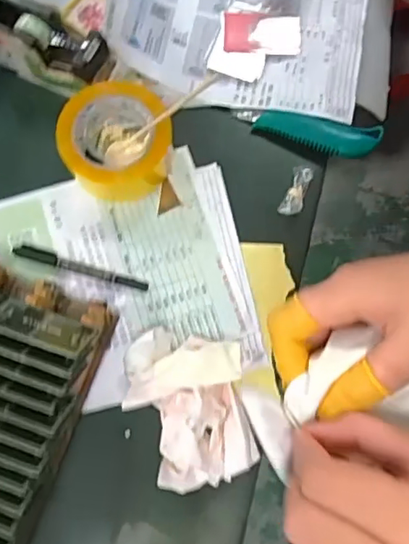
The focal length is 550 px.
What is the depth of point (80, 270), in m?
0.544
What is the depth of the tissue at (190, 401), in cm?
48.5
